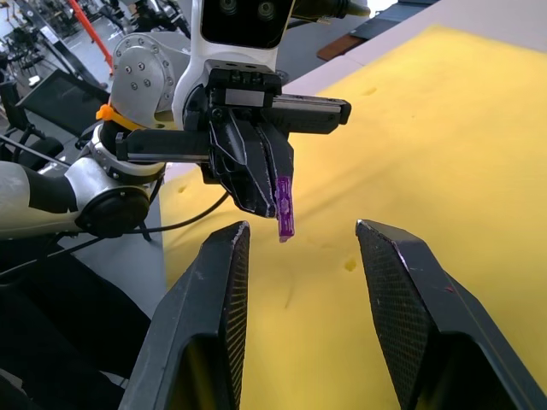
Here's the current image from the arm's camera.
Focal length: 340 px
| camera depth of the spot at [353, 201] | 34.3 centimetres |
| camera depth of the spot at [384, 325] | 8.1 centimetres |
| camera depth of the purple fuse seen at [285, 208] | 10.2 centimetres |
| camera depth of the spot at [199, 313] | 6.1 centimetres |
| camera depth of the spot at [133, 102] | 25.2 centimetres |
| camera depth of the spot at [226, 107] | 15.4 centimetres |
